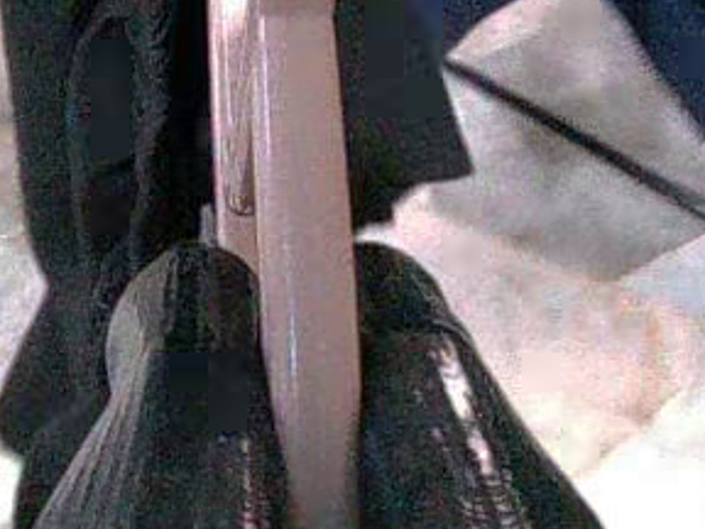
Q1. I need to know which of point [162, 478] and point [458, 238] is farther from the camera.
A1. point [458, 238]

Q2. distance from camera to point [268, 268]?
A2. 0.071 m

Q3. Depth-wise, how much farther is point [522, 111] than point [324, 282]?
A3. 0.974 m

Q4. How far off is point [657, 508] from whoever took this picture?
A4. 0.855 m

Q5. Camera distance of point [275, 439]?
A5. 0.066 m

